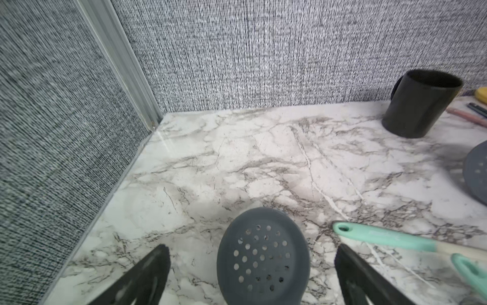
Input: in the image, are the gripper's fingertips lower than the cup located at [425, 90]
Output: Yes.
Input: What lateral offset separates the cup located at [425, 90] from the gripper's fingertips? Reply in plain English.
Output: I'd say 29.0 centimetres right.
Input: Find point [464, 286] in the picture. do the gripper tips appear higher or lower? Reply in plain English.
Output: The gripper tips are higher in the picture.
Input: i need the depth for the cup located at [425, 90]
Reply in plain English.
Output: Roughly 28.0 centimetres from the viewpoint.
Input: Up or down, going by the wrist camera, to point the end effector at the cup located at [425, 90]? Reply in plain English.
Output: Move up in the image.
